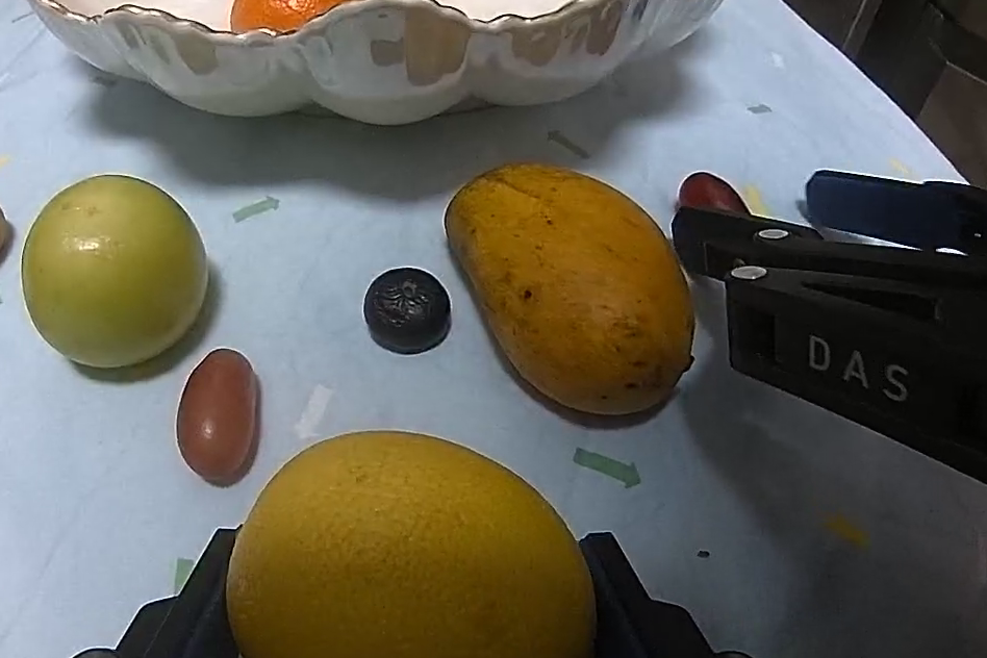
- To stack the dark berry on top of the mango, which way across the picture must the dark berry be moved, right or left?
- right
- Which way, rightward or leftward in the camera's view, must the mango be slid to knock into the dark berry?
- leftward
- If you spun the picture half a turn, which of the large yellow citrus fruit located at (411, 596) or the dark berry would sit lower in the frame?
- the dark berry
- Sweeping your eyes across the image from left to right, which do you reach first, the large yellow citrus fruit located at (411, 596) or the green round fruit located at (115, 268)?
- the green round fruit
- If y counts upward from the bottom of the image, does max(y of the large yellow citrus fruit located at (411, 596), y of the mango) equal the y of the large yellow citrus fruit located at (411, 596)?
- no
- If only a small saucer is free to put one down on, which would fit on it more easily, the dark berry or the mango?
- the dark berry
